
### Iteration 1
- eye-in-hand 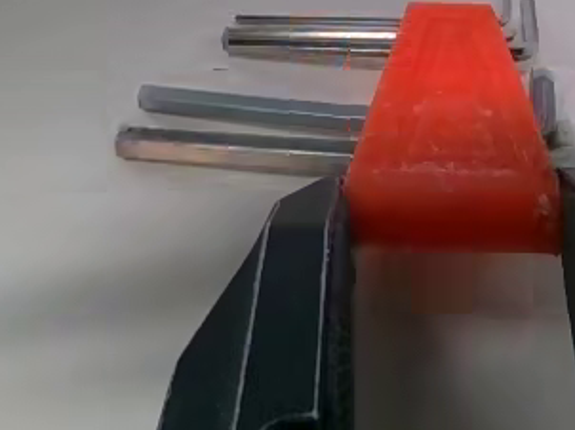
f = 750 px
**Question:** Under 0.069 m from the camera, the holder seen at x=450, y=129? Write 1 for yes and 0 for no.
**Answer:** 0

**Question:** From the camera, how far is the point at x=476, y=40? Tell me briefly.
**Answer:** 0.114 m, roughly.

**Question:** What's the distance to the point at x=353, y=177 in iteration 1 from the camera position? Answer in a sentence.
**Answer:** The camera is 0.092 m from the point at x=353, y=177 in iteration 1.

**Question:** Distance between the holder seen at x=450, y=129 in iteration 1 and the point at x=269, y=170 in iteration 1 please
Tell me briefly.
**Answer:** 0.035 m or so.


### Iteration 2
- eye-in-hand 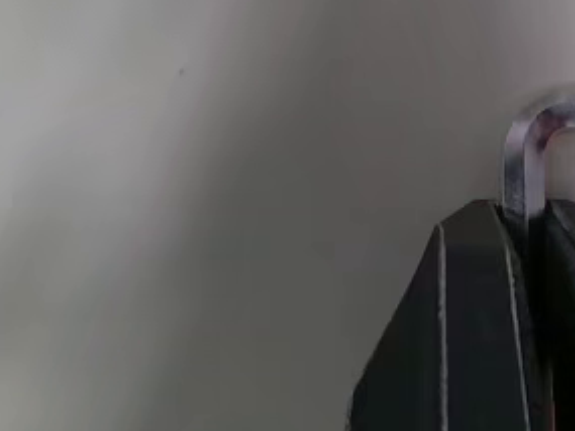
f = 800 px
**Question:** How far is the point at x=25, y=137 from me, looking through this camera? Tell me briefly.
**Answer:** Close to 0.118 m.

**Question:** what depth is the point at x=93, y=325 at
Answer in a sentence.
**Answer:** The point at x=93, y=325 sits about 0.109 m away.

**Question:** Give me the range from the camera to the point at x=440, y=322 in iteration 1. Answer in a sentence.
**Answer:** It's roughly 0.102 m from the lens.

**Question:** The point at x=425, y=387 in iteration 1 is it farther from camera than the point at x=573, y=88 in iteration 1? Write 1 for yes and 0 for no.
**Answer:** 0


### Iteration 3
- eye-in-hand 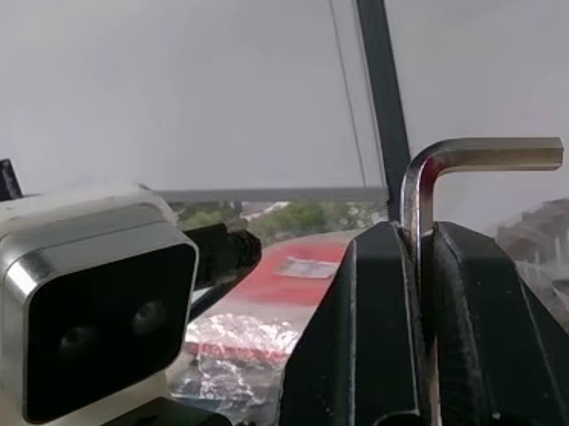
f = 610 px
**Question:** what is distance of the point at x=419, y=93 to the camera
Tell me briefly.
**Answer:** Roughly 0.824 m from the viewpoint.

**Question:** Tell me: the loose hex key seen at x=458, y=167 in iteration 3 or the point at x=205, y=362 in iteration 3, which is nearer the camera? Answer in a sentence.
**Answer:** The loose hex key seen at x=458, y=167 in iteration 3 is in front.

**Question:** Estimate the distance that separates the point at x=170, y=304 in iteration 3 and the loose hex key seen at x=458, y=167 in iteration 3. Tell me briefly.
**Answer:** Best guess: 0.083 m.

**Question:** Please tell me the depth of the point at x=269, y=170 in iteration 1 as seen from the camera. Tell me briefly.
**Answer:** Maybe 0.120 m.

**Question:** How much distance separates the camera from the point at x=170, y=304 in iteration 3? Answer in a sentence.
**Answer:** It's roughly 0.153 m from the lens.

